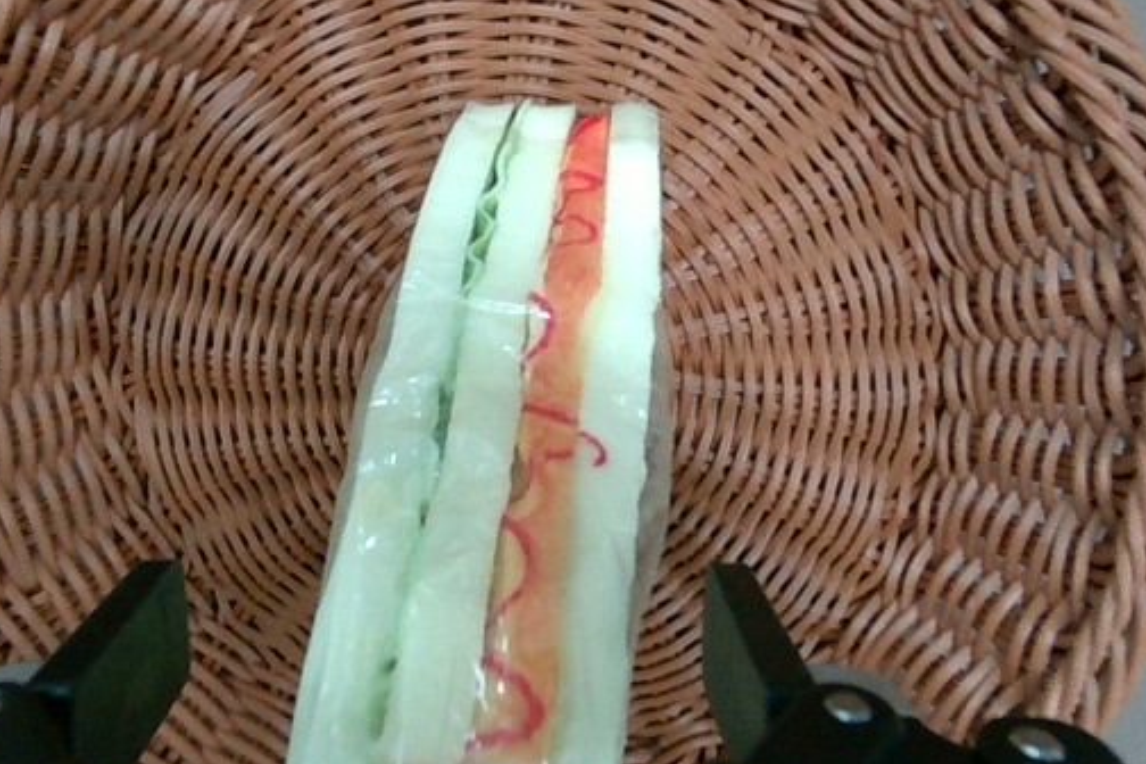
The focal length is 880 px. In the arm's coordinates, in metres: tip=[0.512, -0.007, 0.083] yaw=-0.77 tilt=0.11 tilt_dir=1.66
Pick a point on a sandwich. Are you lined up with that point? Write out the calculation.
Sandwich: pixel (505, 487)
Going straight down, the gripper lands at: (452, 576)
Offset right in the picture: about 0.012 m
Offset up in the picture: about 0.022 m
Picture right, in the arm's axes = (cos(yaw), sin(yaw)) = (cos(-0.77), sin(-0.77)) = (0.718, -0.696)
Picture up, in the arm's axes = (-sin(yaw), cos(yaw)) = (0.696, 0.718)
Move = offset right * picture right + offset up * picture up = 0.012 * (0.718, -0.696) + 0.022 * (0.696, 0.718) = (0.024, 0.007) m
Goal = tip + move = (0.512, -0.007) + (0.024, 0.007) = (0.536, 0.000) m
Distance to move = sqrt(0.024^2 + 0.007^2) = 0.025 m
Lined up (within 0.02 m)? 0.025 >= 0.02, so no
